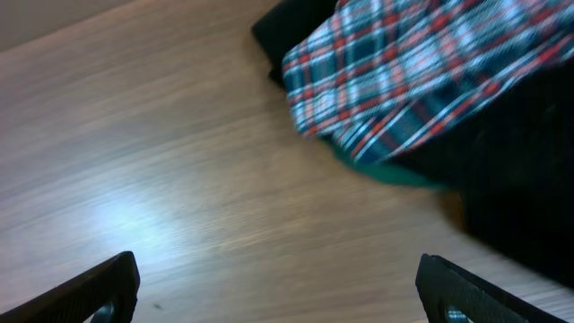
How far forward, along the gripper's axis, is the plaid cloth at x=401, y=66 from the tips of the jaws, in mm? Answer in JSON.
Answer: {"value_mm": 179}
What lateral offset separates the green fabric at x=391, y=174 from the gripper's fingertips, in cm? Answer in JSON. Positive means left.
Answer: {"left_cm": -11.2}
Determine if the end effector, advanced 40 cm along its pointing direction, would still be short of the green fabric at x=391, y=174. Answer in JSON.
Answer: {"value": false}
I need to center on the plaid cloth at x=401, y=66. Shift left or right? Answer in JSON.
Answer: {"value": "right"}
